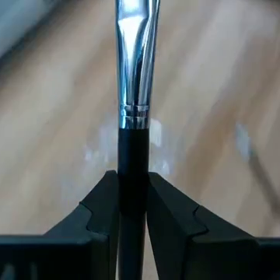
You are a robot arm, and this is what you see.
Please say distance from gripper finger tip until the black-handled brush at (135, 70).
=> The gap is 4.9 cm.
